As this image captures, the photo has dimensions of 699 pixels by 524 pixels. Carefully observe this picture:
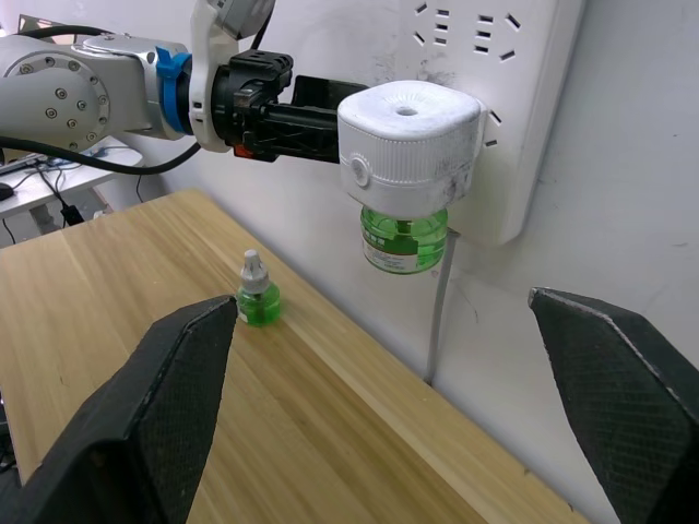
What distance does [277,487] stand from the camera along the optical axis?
307mm

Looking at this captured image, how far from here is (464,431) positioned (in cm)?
34.8

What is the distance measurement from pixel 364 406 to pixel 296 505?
96mm

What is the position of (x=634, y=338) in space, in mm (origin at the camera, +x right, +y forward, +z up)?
(48, 71, -13)

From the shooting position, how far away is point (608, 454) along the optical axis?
73mm

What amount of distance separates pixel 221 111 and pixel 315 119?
0.06 m

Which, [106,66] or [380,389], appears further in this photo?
[380,389]

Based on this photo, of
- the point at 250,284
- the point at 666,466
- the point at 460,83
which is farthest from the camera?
the point at 250,284

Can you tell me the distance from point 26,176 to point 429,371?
0.86 m

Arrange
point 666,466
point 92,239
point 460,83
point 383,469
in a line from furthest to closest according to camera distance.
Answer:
point 92,239
point 383,469
point 460,83
point 666,466

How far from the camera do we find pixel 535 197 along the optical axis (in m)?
0.24

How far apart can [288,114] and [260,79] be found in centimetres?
2.8

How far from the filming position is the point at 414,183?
177mm

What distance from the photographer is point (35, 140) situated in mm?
224

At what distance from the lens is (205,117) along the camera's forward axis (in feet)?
0.79

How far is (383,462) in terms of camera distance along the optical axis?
327 mm

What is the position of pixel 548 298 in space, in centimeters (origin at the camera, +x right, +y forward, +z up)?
(4.6, 9.8, -0.8)

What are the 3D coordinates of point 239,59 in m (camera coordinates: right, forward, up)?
(-0.063, 0.242, 0.116)

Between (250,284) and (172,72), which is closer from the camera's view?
(172,72)

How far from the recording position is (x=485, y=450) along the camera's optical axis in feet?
1.11

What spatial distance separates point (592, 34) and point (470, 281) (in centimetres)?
18.2

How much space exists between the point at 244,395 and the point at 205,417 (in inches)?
12.19

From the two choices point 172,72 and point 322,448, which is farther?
point 322,448
